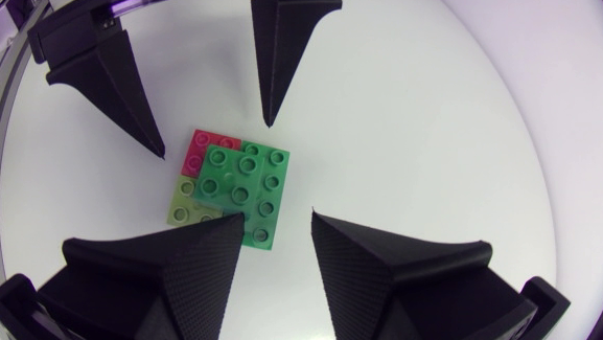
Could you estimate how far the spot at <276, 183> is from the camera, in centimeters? 13.9 centimeters
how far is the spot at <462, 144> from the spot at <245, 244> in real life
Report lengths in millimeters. 260 millimeters
